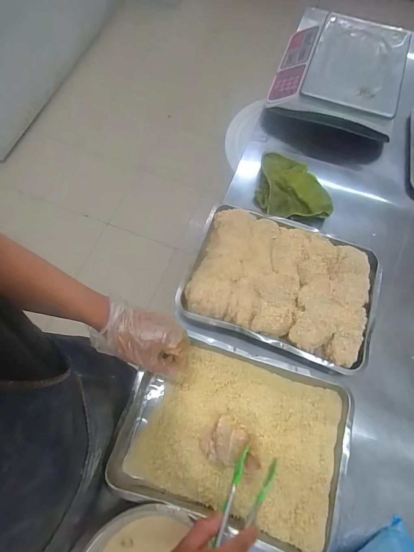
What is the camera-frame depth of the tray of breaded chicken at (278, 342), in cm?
65.0
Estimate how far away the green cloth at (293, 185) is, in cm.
77.7
